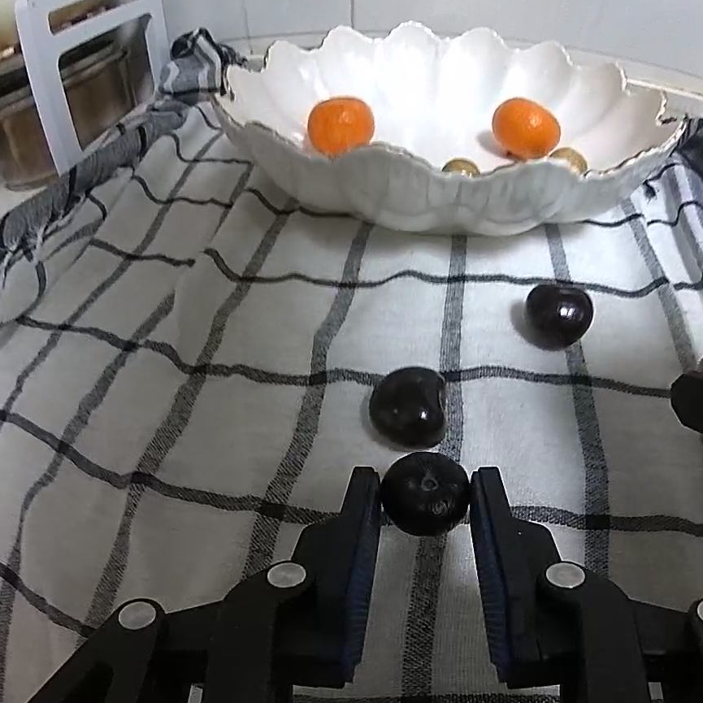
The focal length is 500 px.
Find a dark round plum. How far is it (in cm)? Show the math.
Pixel: (423, 489)
Opposite edges: (424, 452), (424, 535)
Size in the image = 535 - 452 = 83 px
Actual size ≈ 2.1 cm
Distance = focal length · actual size / size in the image = 500 · 2.1 / 83 = 12.7 cm
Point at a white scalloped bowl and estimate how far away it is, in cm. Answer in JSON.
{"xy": [431, 93], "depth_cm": 36.8}
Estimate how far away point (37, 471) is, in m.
0.154
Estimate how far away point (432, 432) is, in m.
0.163
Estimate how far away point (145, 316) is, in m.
0.216
